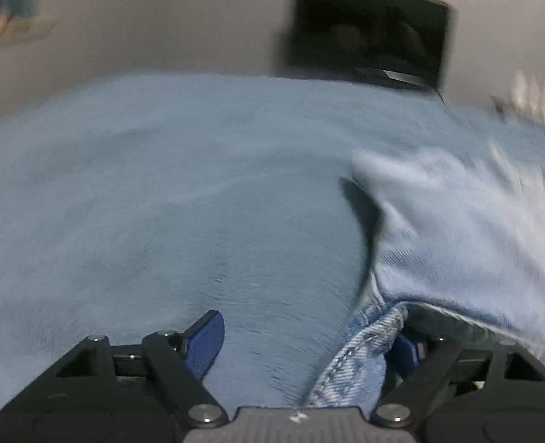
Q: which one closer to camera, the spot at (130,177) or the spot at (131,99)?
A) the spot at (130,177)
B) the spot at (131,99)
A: A
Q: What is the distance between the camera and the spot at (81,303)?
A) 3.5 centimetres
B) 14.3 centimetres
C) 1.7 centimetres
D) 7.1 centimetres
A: B
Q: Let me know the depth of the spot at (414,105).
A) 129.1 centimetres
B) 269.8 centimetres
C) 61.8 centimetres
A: C
